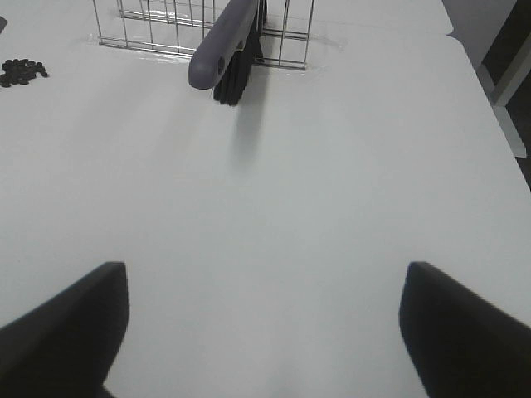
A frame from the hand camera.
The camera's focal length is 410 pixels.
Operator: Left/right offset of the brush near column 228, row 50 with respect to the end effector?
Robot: My estimate is 0.029 meters left.
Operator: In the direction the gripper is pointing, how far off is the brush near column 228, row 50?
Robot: 0.312 meters.
